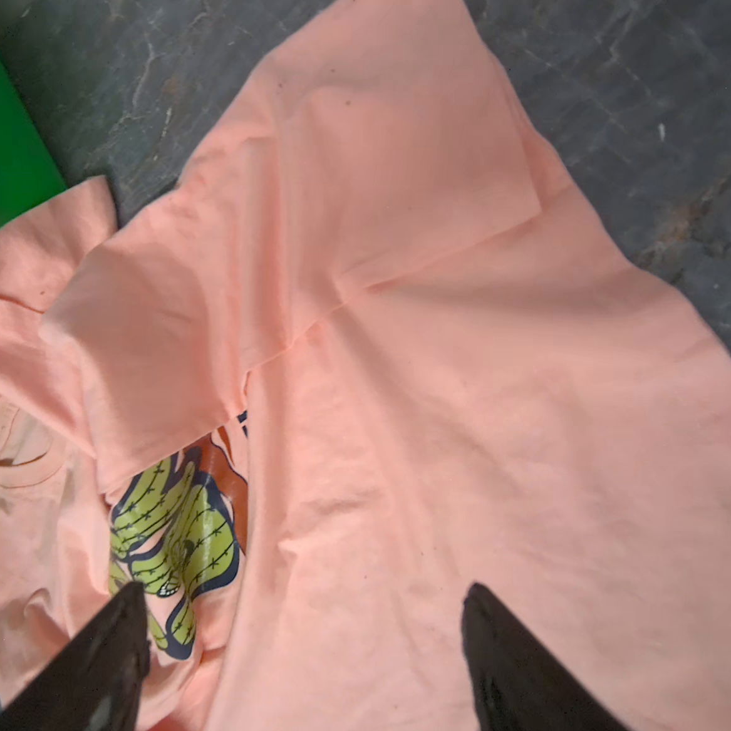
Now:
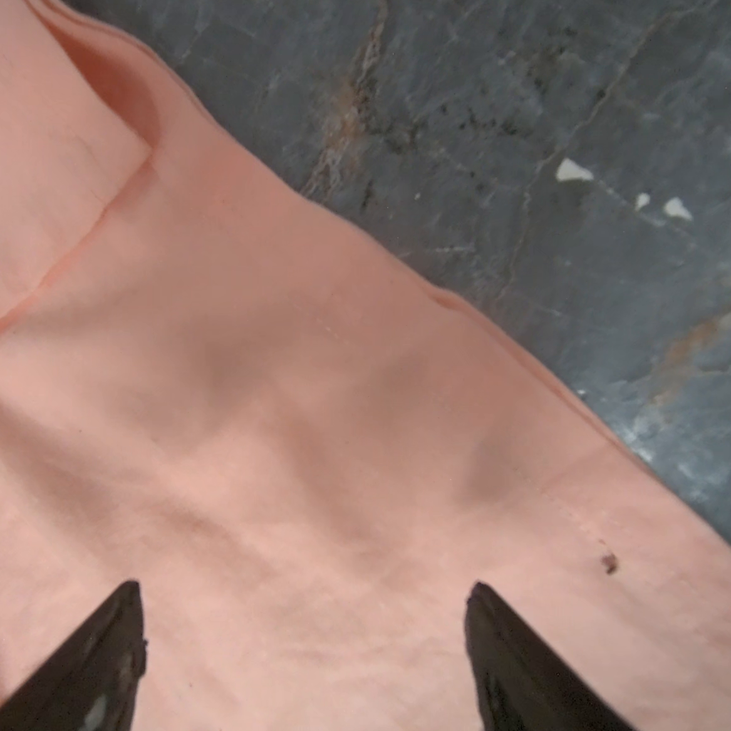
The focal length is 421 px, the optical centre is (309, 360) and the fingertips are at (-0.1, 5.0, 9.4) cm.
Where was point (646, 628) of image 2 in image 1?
out of view
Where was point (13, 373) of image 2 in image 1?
[382, 314]
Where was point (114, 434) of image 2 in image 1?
[435, 372]
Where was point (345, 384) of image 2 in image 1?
[620, 389]
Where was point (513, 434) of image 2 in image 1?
out of view
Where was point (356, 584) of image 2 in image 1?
[584, 521]
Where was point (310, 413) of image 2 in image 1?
[585, 401]
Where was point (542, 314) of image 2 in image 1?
out of view
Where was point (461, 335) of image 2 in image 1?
[722, 382]
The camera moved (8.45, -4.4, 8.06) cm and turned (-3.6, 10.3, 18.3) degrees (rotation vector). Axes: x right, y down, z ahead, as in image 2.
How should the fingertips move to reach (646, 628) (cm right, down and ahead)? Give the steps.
Same point in image 1: out of view, so can't triangulate
Estimated depth ≈ 11.4 cm
Right of the camera ≈ 9.2 cm
Down from the camera ≈ 6.8 cm
Offset = (right, down, depth) − fingertips = (9.2, 6.8, 11.4) − (-0.1, 5.0, 9.4) = (9.3, 1.8, 2.0) cm
Would closing now pinch that exact spot? no
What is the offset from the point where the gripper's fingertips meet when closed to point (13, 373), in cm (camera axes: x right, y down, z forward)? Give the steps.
Same point in image 1: (382, 314)
Lens distortion: small
Without the rotation = (382, 314) rotated by (3.6, -10.3, -18.3) degrees = (285, 279)
Parallax in x = 285 − 13 = 272 px
Pixels from centre = 285 − 309 = -24 px
Depth = (focal length × move right − pixels from centre × move ahead) ÷ parallax = (421 × 8.45 − (-24) × 8.06) ÷ 272 = (3557.45 − (-193.44)) ÷ 272 = 3750.89 ÷ 272 = 13.8 cm
Right of the camera = (x − centre x) × depth ÷ focal length = (13 − 309) × 13.8 ÷ 421 = -9.7 cm
Down from the camera = (y − centre y) × depth ÷ focal length = (373 − 360) × 13.8 ÷ 421 = 0.4 cm
Offset = (right, down, depth) − fingertips = (-9.7, 0.4, 13.8) − (-0.1, 5.0, 9.4) = (-9.6, -4.6, 4.4) cm
Would closing now pinch that exact spot? no
